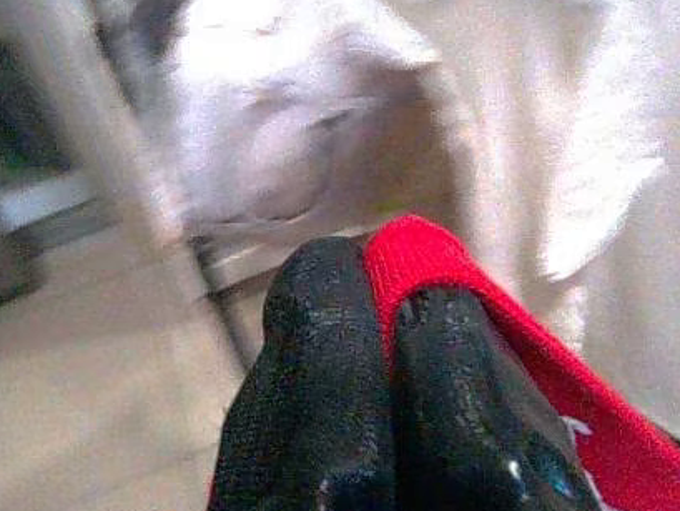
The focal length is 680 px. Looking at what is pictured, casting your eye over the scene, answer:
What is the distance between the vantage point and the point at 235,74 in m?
0.393

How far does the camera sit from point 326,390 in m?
0.064

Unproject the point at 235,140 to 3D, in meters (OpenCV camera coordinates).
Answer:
(-0.065, -0.072, 0.417)

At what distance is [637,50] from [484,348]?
14.86 inches

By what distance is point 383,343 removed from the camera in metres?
0.074

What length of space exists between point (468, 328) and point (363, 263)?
19 millimetres

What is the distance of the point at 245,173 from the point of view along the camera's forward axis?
1.425ft

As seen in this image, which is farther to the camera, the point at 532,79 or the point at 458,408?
the point at 532,79

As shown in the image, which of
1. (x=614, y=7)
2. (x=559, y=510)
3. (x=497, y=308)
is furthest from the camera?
(x=614, y=7)

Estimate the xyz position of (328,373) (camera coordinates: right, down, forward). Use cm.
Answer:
(-0.1, 1.1, 6.6)

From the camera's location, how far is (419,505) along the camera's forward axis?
0.206 ft

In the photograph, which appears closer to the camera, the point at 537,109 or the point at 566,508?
the point at 566,508

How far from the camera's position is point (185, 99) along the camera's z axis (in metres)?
0.407

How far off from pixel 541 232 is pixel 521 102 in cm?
8.6

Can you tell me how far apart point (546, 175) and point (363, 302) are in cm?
38.6

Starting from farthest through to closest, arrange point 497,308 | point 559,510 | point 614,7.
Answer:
1. point 614,7
2. point 497,308
3. point 559,510

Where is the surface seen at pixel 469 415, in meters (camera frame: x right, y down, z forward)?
(0.012, 0.014, 0.063)

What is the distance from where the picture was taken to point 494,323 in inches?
3.35

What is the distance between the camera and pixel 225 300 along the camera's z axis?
0.721 meters

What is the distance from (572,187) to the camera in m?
0.430

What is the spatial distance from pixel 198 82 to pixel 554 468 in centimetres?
37.3

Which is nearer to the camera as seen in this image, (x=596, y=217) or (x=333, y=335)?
(x=333, y=335)

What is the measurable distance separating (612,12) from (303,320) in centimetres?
36.8
